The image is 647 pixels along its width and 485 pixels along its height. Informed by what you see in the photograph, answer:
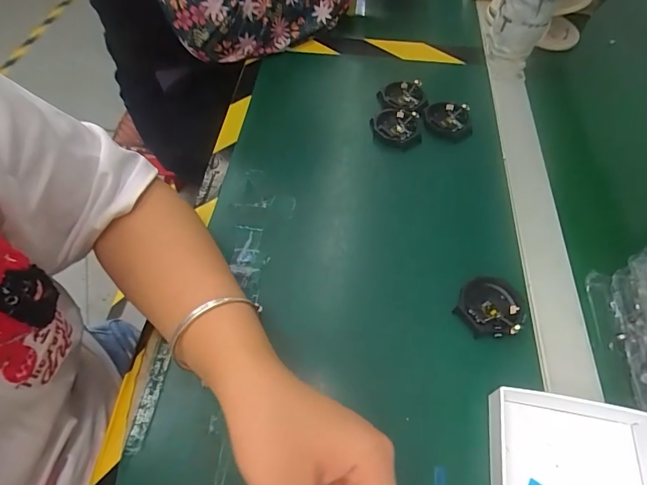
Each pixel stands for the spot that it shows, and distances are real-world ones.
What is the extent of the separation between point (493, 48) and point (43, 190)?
19.42 inches

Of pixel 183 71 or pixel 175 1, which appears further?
pixel 183 71

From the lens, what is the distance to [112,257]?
0.29 metres

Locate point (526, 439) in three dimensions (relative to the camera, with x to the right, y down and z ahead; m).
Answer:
(0.137, 0.133, 0.272)

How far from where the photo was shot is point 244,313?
252 mm

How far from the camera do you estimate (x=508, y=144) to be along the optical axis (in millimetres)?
568

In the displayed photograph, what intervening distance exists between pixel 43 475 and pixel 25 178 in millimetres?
209

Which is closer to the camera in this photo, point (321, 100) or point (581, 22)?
point (321, 100)

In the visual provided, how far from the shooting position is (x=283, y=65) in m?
0.51

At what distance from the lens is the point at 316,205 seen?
0.38 meters

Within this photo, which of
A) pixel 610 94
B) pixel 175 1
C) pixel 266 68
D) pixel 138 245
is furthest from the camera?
pixel 610 94

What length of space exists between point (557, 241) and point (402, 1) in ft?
1.52

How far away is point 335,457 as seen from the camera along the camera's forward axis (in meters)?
0.19

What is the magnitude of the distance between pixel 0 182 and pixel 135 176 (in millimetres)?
89

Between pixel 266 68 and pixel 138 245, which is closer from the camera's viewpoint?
pixel 138 245

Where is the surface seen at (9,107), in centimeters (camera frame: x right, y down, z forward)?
(-17.9, -7.7, 22.8)

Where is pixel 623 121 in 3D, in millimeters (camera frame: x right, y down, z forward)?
(813, -329, 1085)

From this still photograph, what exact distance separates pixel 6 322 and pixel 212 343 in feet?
0.36

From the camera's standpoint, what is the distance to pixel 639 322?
1.015ft

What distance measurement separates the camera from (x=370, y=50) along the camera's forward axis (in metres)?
0.52

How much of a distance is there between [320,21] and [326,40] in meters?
0.02

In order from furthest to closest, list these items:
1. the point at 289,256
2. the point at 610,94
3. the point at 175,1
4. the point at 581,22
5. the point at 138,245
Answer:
the point at 610,94
the point at 581,22
the point at 175,1
the point at 289,256
the point at 138,245

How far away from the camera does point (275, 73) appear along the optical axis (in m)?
0.50
